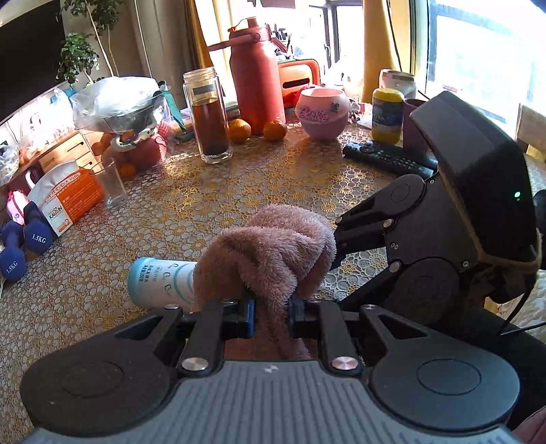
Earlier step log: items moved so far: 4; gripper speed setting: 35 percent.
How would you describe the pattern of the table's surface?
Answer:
The surface has a fine, speckled pattern in brown and lighter tones.
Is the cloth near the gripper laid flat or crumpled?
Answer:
The cloth is crumpled.
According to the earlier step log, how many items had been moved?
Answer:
The log states that 4 items had been moved.
The point near (66, 196) — depth? Round it. Don't use digits.
Answer:
thirty-six centimetres
What's the distance from my viewpoint to the spot at pixel (84, 151)? Round it. Don't use digits.
Answer:
one hundred twenty-three centimetres
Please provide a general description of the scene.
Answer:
The view shows a cluttered tabletop with a finely patterned brown surface, with black gripper parts in the foreground and a crumpled pinkish-brown cloth between them. Various household items, including jars, fruit and a large flask, are gathered towards the back and left of the table. Curtains and a bright window are visible in the background.
